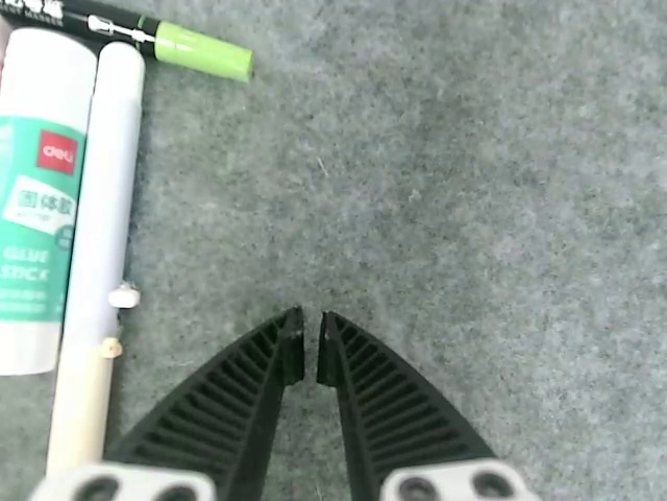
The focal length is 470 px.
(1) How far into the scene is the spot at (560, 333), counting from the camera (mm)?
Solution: Roughly 175mm
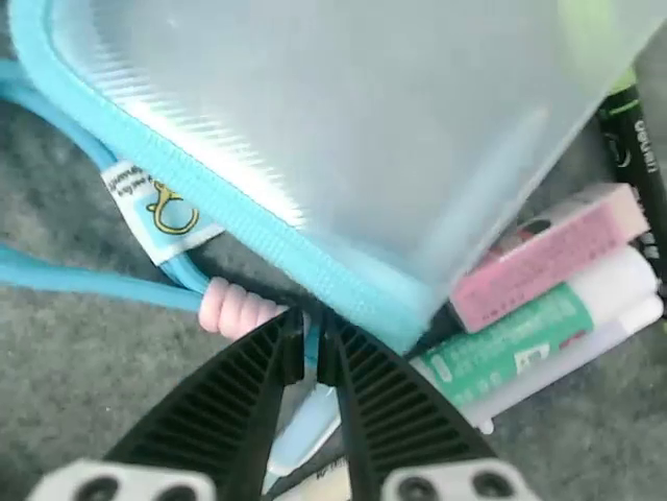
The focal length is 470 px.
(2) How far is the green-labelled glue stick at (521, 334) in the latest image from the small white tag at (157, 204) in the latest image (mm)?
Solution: Roughly 127mm
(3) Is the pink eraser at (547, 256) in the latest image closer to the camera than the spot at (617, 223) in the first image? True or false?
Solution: True
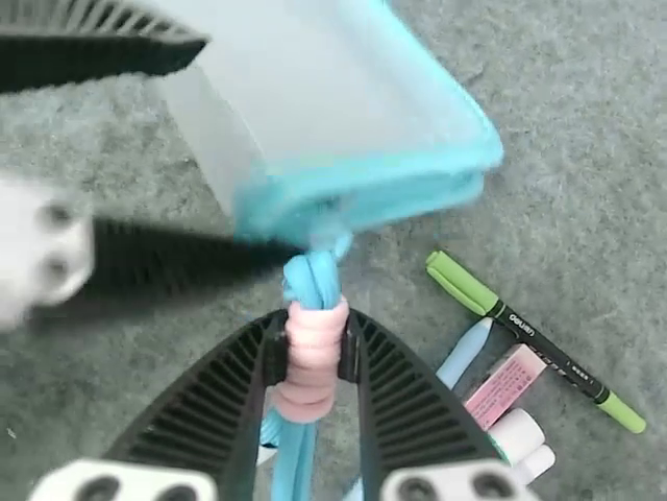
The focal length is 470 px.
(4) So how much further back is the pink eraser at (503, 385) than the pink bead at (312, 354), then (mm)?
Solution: Roughly 125mm
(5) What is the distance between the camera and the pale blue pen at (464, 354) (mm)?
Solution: Roughly 248mm
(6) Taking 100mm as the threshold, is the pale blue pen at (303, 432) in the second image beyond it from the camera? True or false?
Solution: True
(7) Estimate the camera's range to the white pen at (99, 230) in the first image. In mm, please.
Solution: Roughly 146mm
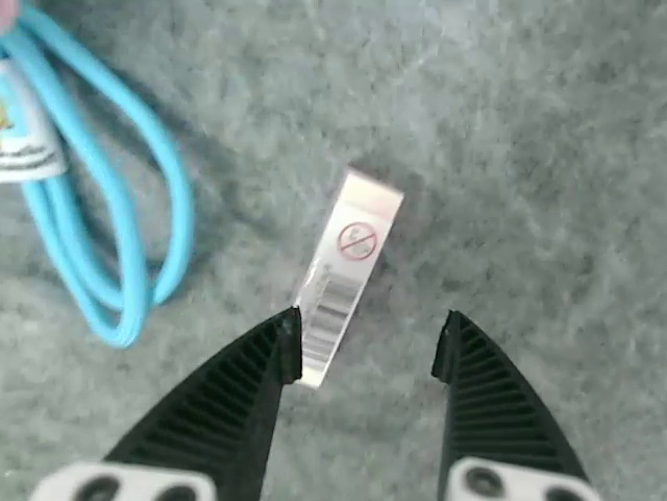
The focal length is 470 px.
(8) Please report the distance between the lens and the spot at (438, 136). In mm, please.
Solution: Roughly 142mm
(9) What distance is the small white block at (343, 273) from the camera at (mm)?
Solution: Roughly 150mm
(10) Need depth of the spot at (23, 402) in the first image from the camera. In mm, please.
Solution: Roughly 147mm
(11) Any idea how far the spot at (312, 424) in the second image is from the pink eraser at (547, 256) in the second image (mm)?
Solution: Roughly 94mm
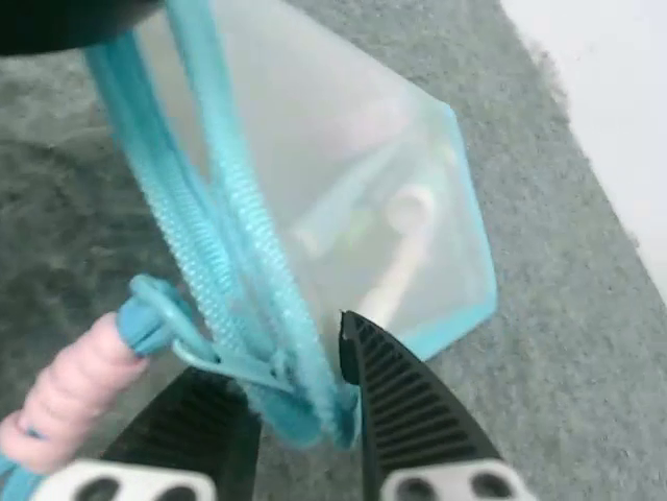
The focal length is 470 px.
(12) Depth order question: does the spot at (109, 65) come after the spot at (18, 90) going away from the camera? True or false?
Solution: False
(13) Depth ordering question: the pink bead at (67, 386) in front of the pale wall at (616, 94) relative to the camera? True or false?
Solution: True
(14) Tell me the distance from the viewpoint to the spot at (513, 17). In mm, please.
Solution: Roughly 411mm
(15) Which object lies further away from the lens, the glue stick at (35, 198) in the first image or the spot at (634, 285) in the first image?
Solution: The spot at (634, 285) in the first image
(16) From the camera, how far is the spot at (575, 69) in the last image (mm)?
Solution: Roughly 395mm
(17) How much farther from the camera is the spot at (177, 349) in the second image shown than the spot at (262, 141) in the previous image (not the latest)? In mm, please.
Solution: 22mm
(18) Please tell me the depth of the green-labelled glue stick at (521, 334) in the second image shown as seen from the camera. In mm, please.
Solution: Roughly 155mm
